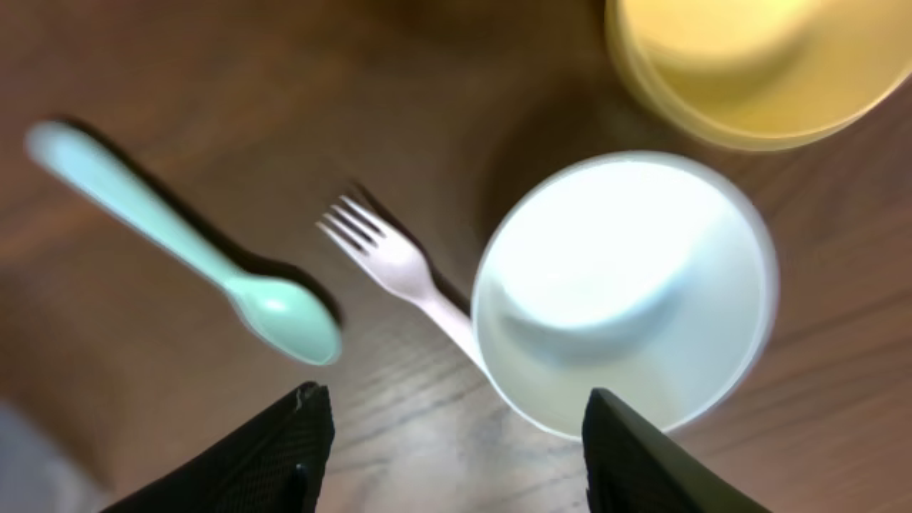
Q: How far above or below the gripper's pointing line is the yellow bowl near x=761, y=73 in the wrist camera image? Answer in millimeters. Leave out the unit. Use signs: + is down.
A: -60
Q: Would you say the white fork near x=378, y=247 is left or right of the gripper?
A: left
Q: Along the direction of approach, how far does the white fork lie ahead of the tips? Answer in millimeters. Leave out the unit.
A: 124
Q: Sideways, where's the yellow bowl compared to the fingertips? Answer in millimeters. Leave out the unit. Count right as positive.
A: +135
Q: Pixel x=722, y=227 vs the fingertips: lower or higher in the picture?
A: higher
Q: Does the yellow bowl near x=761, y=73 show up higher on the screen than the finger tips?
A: yes
